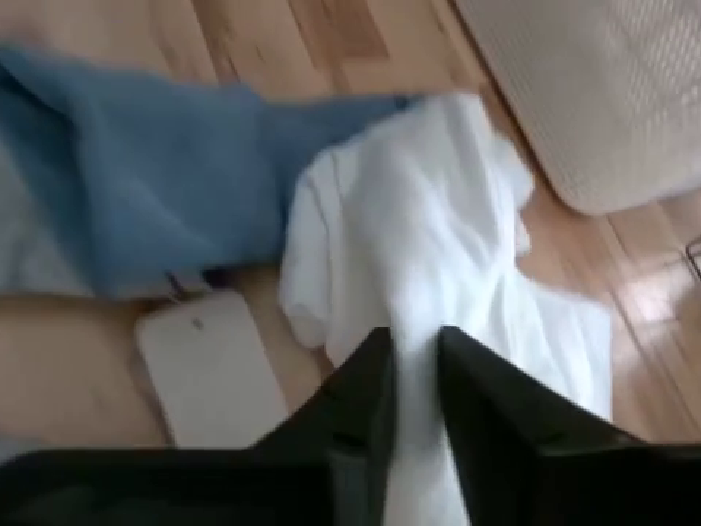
Compare the depth of point (x=554, y=34) and point (x=650, y=241). Which is farther? Answer: Point (x=650, y=241).
Point (x=341, y=27) closer than 30cm to the lens? Write 1 for yes and 0 for no. Answer: 1
From where the camera is, is point (x=241, y=417) the more distant one compared to point (x=105, y=215)? Write 1 for yes and 0 for no. Answer: 1
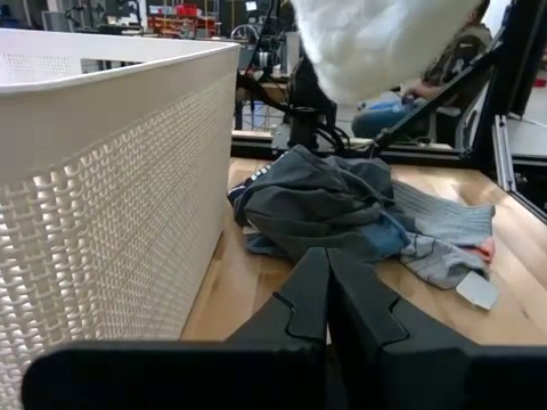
Compare the depth of point (x=414, y=314) and point (x=70, y=210). Which is farther? Answer: Point (x=70, y=210).
Point (x=244, y=285) closer than 20cm to the lens? Write 1 for yes and 0 for no. Answer: 0
From where the camera is, is point (x=286, y=213) the more distant one compared to point (x=486, y=150)? Write 1 for yes and 0 for no. Answer: 0
